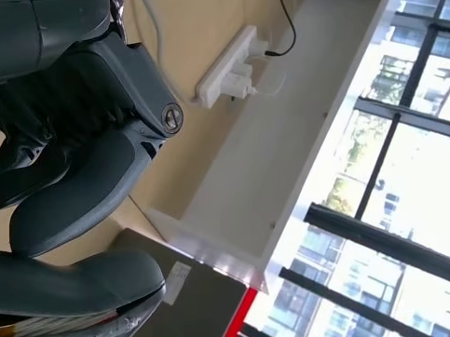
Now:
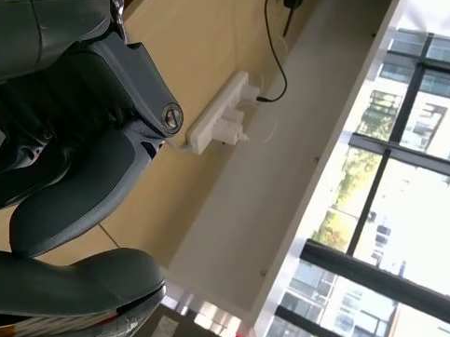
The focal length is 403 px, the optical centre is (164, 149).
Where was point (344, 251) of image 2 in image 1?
[352, 216]
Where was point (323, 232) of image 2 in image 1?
[331, 200]
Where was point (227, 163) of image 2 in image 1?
[237, 119]
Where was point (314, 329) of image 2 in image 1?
[322, 291]
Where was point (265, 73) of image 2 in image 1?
[273, 27]
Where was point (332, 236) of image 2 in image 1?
[340, 205]
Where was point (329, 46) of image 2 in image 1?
[339, 0]
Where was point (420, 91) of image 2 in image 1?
[432, 55]
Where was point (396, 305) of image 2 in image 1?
[403, 270]
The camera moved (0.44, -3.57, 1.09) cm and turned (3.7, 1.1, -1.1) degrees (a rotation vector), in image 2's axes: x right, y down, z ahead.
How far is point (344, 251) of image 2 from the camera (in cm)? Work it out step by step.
Same point in image 1: (352, 216)
Lens distortion: small
Without the rotation = (352, 216) rotated by (-3.7, -1.1, 1.1) degrees = (343, 246)
Shift in y = 246 - 251 = -5 px, too small to triangulate
Depth ≈ 301.6 cm
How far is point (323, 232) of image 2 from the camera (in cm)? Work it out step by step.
Same point in image 1: (331, 200)
Lens distortion: small
Without the rotation = (331, 200) rotated by (-3.7, -1.1, 1.1) degrees = (322, 229)
Shift in y = 229 - 232 = -3 px, too small to triangulate
Depth ≈ 314.2 cm
